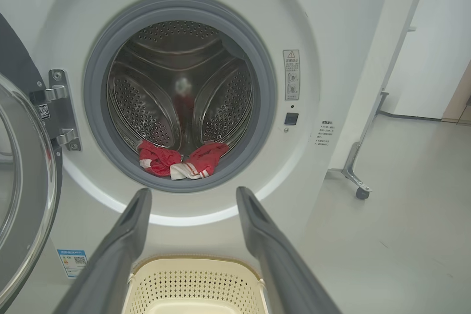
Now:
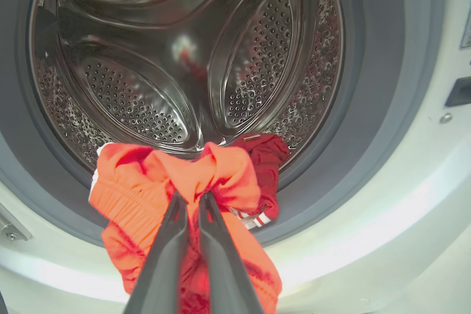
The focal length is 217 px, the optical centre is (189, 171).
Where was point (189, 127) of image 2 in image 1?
[176, 137]
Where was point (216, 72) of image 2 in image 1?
[199, 105]
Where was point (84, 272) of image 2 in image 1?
[97, 186]
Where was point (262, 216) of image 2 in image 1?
[204, 171]
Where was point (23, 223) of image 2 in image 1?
[82, 140]
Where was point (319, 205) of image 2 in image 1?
[233, 167]
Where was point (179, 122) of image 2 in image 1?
[169, 132]
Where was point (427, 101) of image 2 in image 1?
[276, 120]
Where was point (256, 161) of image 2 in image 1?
[211, 154]
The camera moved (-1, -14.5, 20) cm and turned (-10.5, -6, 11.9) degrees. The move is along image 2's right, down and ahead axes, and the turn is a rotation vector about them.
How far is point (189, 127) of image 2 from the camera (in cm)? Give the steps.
Same point in image 1: (176, 137)
Lens distortion: small
Corrected for the turn = (176, 137) rotated by (10.5, 6, -11.9) degrees = (187, 96)
Disparity in y = 96 − 127 = -31 px
Pixels from centre = 96 − 171 = -75 px
Depth = (focal length × move down − pixels from centre × move ahead) / disparity = (217 × (-14.5) − (-75) × 20) / (-31) = (-3146.5 − (-1500)) / (-31) = -1646.5 / (-31) = 53.1 cm
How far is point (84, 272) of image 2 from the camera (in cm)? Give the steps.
Same point in image 1: (97, 186)
Lens distortion: small
Corrected for the turn = (97, 186) rotated by (10.5, 6, -11.9) degrees = (124, 162)
Disparity in y = 162 − 272 = -110 px
Pixels from centre = 162 − 171 = -9 px
Depth = (focal length × move down − pixels from centre × move ahead) / disparity = (217 × (-14.5) − (-9) × 20) / (-110) = (-3146.5 − (-180)) / (-110) = -2966.5 / (-110) = 27.0 cm
